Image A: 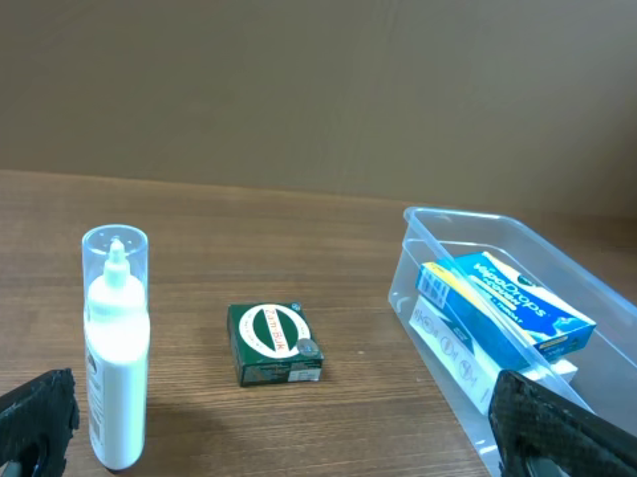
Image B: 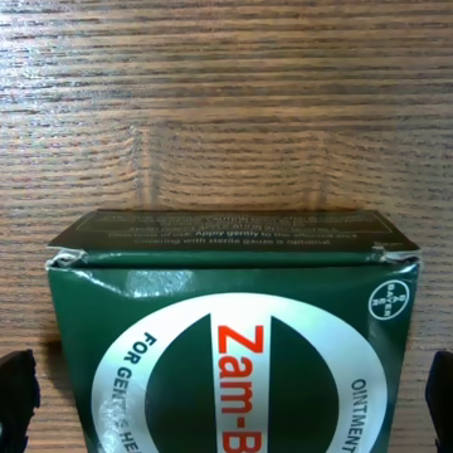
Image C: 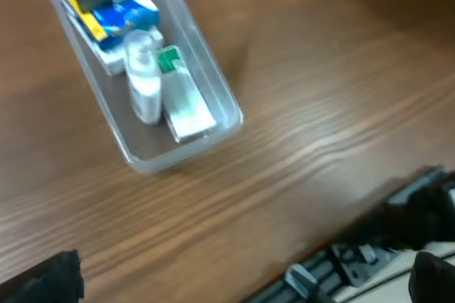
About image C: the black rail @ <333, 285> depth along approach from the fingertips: 24.0 centimetres
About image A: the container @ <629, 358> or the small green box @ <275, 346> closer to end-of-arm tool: the small green box
